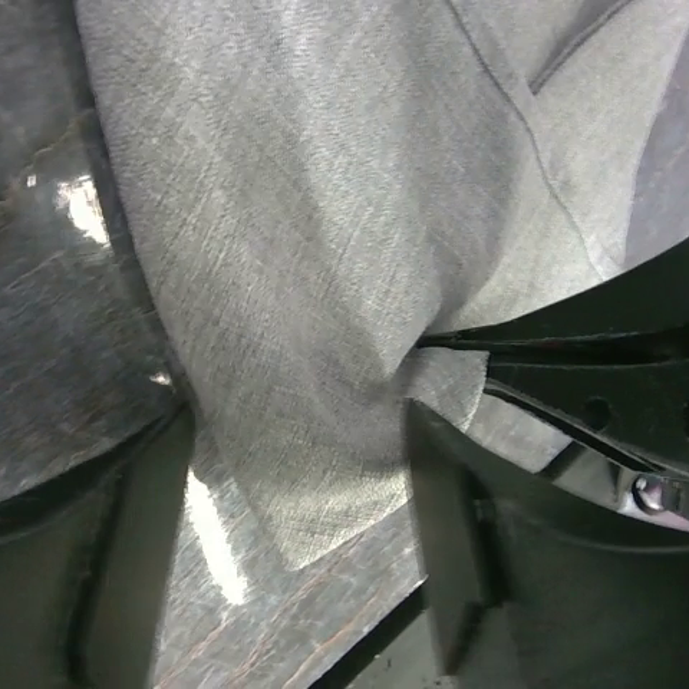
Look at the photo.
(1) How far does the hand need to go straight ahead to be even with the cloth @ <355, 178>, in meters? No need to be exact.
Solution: 0.05
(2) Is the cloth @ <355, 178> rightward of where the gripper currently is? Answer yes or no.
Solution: Yes.
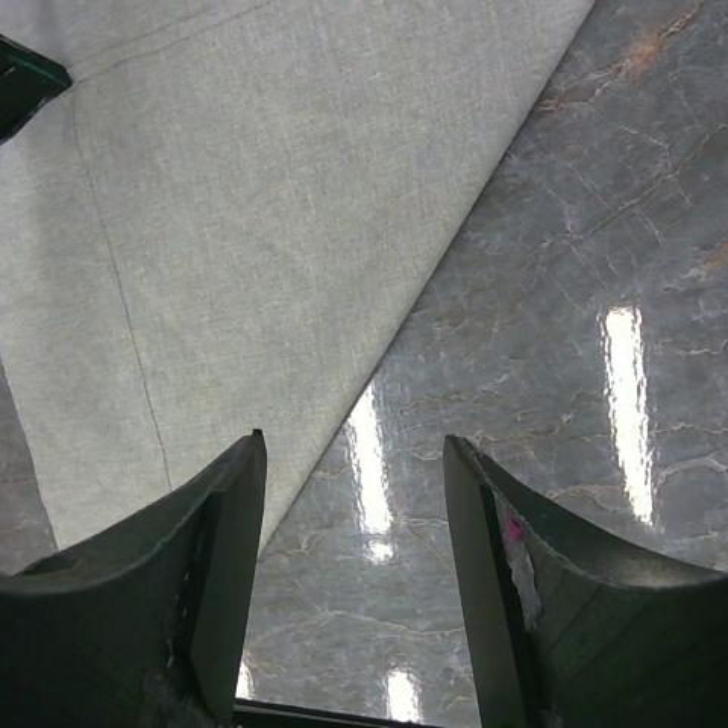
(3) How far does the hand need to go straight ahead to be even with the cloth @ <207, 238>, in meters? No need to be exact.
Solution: 0.21
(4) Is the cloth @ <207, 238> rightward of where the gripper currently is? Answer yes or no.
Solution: No.
